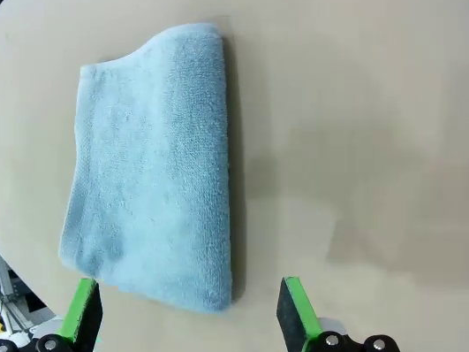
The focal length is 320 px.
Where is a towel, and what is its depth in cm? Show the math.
Location: (147, 231)
Endpoints: (140, 48), (146, 295)
Apparent size = √((146 − 140)² + (295 − 48)²) = 247 px
Real size ≈ 18.9 cm
Depth = focal length × real size ÷ apparent size = 320 × 18.9 ÷ 247 = 24.5 cm
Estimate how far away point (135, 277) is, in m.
0.247
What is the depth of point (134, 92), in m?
0.236
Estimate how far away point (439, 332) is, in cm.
12.0
